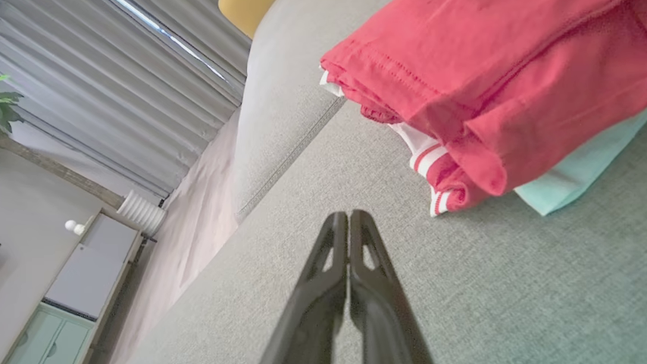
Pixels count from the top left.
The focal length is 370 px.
**Question:** Between point (214, 314) and point (552, 68), what's closest to the camera? Reply in plain English.
**Answer:** Looks like point (552, 68).

**Question:** Between point (347, 237) and the red garment located at (541, 34), what's closest to the camera? Reply in plain English.
**Answer:** Looks like point (347, 237).

**Question:** Between point (519, 356) and point (90, 338), what's closest to the camera? Reply in plain English.
**Answer:** Looks like point (519, 356).

**Question:** Between point (150, 191) and point (106, 200), what's closest to the camera? Reply in plain English.
**Answer:** Looks like point (106, 200).

**Question:** Q: distance between point (106, 200) and the red garment located at (541, 34)? Reply in plain English.
**Answer:** Estimated: 379.2 cm.

